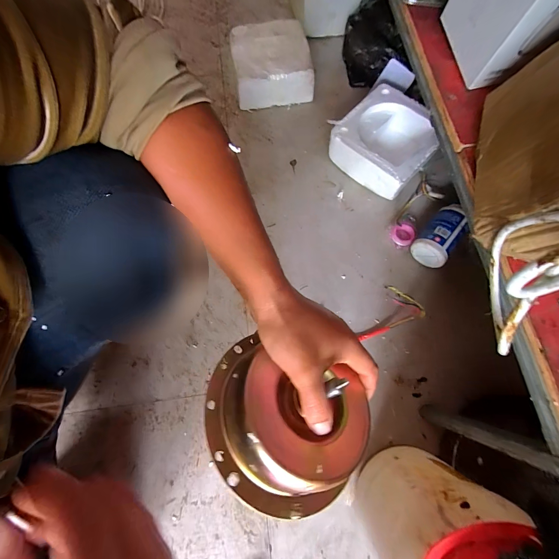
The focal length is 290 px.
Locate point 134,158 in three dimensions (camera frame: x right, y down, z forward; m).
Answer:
(-0.112, -0.094, 0.224)

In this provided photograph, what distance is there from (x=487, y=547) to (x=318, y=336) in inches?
10.02

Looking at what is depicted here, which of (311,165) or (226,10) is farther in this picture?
(226,10)

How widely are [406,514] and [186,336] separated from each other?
1.430ft

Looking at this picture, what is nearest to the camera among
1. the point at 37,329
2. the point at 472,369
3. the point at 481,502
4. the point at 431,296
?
the point at 37,329

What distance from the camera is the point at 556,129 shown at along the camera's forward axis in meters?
0.249

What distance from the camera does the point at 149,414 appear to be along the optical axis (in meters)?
0.531

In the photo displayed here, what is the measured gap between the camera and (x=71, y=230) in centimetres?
19.0

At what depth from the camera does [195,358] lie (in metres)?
0.561

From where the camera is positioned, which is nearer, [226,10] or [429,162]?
[429,162]

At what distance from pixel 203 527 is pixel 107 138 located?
0.581 meters

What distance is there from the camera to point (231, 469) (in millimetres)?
215

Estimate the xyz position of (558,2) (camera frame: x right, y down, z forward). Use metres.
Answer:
(0.273, -0.271, 0.283)

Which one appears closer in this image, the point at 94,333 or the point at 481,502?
the point at 94,333

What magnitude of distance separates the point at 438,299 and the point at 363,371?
40.5cm

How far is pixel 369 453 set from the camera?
19.89 inches

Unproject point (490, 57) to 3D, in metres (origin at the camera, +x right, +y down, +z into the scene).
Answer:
(0.240, -0.252, 0.330)

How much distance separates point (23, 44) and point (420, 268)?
63.8 centimetres

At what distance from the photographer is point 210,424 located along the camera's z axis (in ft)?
0.740

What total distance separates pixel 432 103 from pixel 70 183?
432 millimetres

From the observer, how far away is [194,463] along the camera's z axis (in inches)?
19.97

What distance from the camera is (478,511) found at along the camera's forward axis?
298 mm

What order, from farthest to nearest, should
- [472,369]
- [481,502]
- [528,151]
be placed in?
[472,369]
[481,502]
[528,151]
